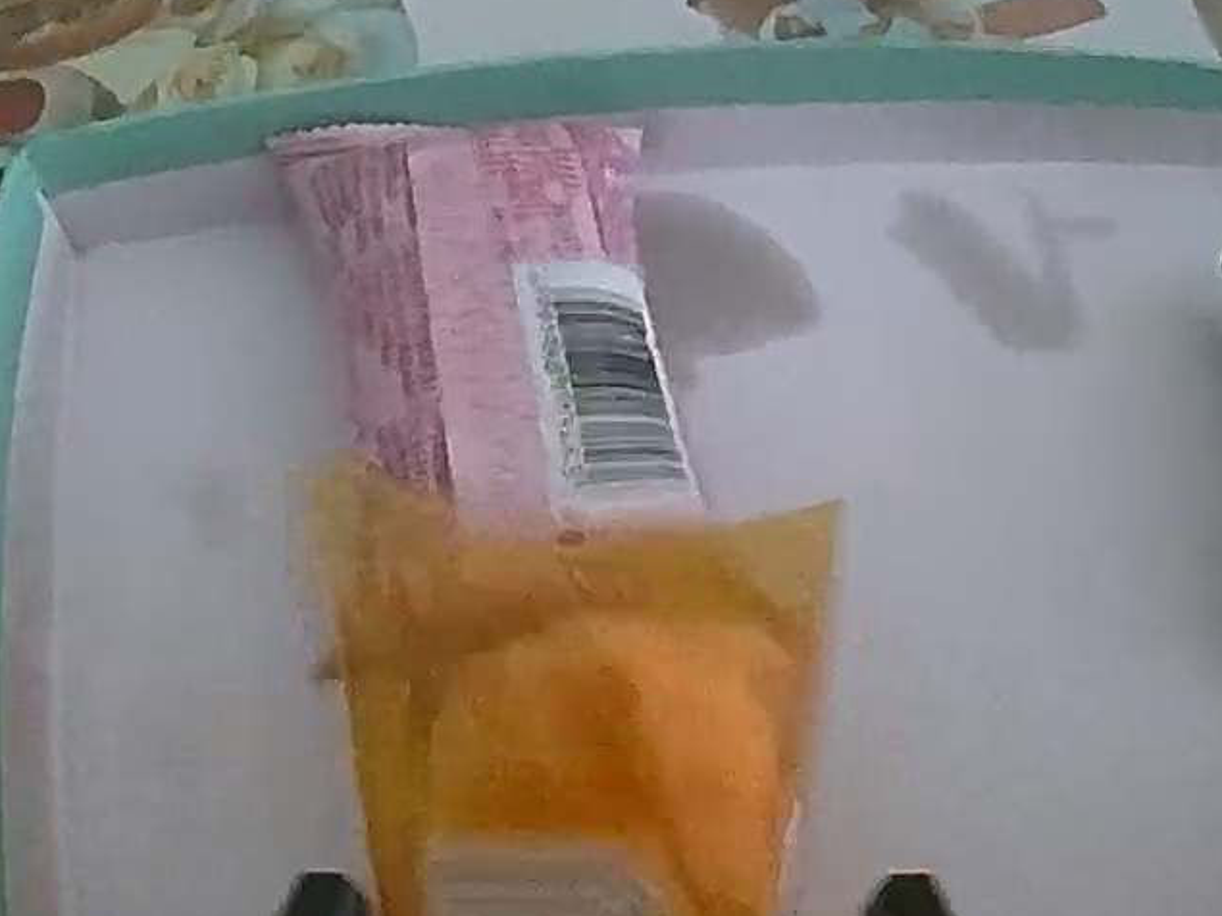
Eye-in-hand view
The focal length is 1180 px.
Not the length, the width: how wide is the small pink packet?
Around 1.7 inches
Estimate the camera's range to the small pink packet.
Around 6.5 inches
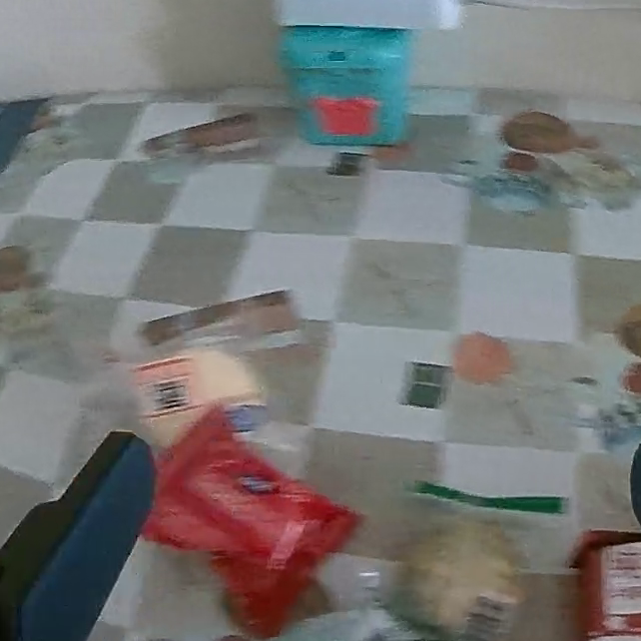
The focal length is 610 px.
Not the length, the width: how wide is the teal box?
Around 3.1 inches
Estimate the camera's range to the teal box.
Around 14.4 inches
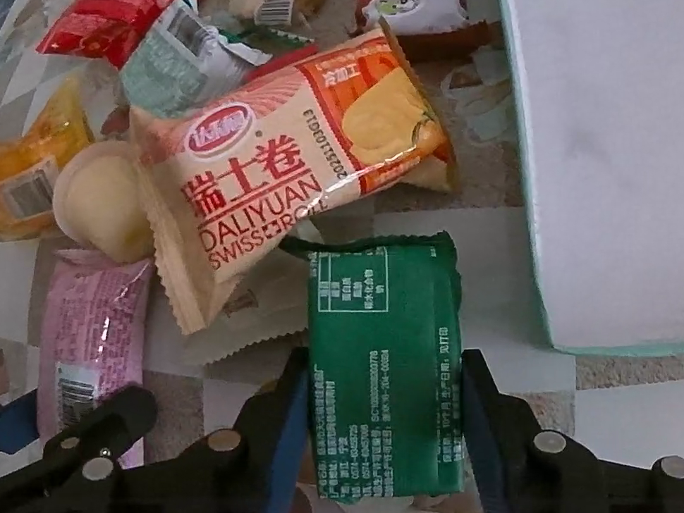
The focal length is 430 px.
Not the length, the width: how wide is the dark green packet?
Around 1.5 inches
Estimate the camera's range to the dark green packet.
Around 4.3 inches
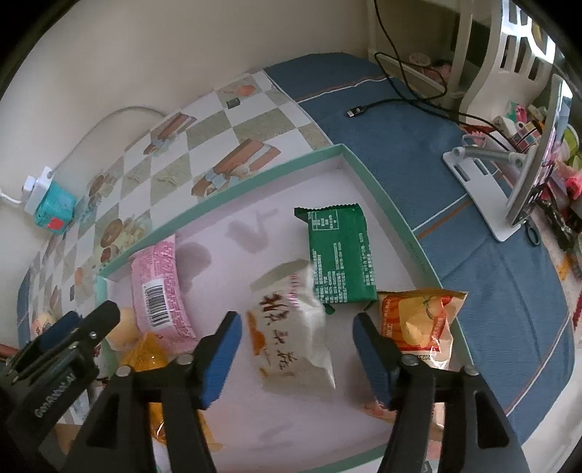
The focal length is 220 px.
Not the length, the width: how wide is the green pack?
Around 1.6 inches
Estimate the camera's range to the white snack packet.
Around 5.1 inches
